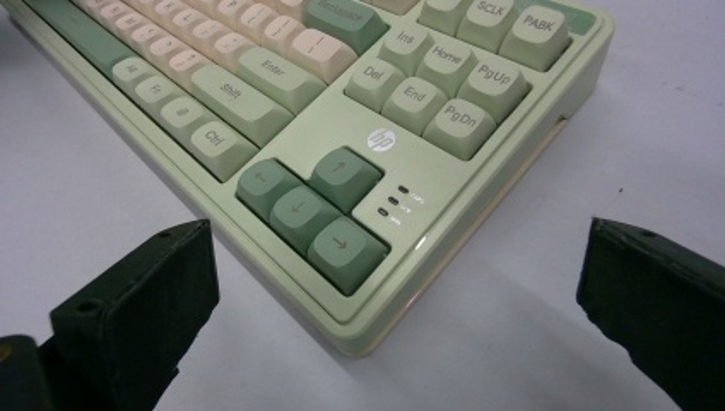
is the green arrow keys over 29 mm wide
Return a boolean. Answer: False
